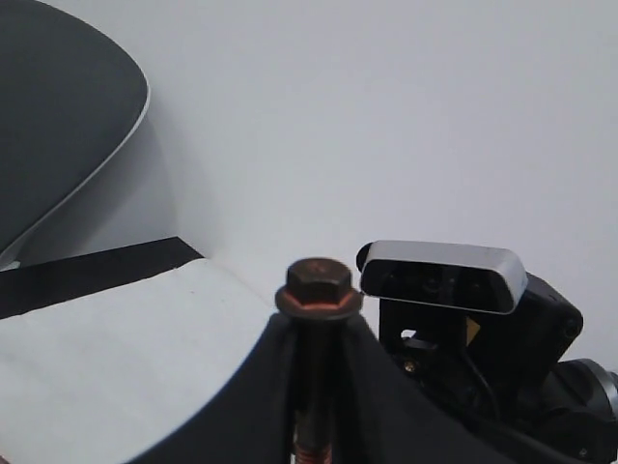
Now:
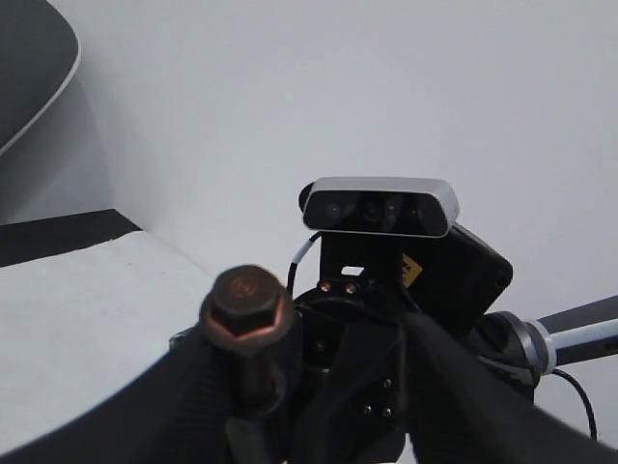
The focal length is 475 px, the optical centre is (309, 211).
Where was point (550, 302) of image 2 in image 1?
out of view
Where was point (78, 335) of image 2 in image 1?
[145, 366]
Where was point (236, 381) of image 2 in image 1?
on the gripper
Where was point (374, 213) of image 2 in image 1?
moved
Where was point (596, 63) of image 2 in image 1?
out of view
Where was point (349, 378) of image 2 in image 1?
moved
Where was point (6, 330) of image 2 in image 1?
[80, 360]
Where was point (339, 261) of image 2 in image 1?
moved
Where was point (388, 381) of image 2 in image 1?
moved
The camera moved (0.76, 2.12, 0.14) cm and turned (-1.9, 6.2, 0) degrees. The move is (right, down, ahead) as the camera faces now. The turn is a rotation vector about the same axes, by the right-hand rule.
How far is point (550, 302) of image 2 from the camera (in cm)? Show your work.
Match in image 1: out of view, so can't triangulate
Depth ≈ 56.1 cm
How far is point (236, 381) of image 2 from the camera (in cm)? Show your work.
Match in image 1: it moves with the camera, so can't triangulate
Depth ≈ 10.3 cm
